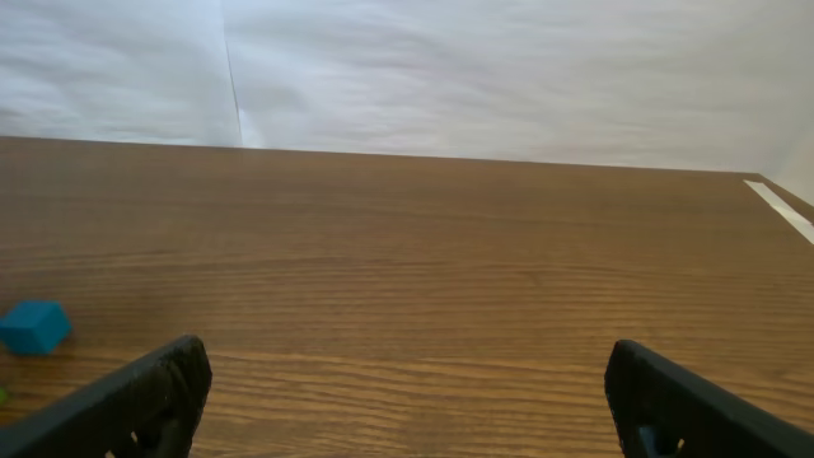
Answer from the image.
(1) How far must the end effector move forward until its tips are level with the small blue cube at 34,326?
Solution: 14.5 centimeters
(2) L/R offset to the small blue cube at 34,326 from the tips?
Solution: 26.1 centimeters left
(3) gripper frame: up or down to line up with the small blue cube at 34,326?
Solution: down
